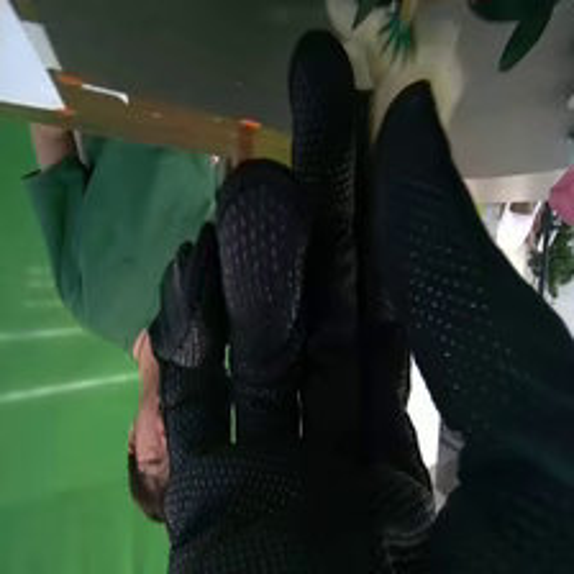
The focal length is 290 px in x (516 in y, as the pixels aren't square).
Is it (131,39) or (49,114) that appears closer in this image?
(131,39)

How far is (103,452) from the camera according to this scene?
39.72 inches

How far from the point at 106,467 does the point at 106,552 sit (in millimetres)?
184

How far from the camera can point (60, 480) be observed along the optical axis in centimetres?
94.8

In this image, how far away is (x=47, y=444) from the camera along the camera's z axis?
92.1cm

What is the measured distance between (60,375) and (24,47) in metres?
1.029

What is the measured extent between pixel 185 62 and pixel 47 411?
110.2 centimetres

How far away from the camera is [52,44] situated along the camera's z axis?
0.124 meters

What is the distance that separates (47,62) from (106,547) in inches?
47.61

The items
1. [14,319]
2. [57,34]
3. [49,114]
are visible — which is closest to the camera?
[57,34]

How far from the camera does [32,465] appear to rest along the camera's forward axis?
90.4 centimetres

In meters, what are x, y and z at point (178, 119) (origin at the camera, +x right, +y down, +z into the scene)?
(-0.081, -0.068, 0.209)

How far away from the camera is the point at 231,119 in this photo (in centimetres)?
20.0

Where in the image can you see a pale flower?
(439, 57)

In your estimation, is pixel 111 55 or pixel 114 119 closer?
pixel 111 55

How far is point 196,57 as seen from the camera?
0.421 ft

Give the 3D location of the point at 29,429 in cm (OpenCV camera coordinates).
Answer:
(-80.9, 25.2, 89.2)

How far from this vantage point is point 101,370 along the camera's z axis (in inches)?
38.57
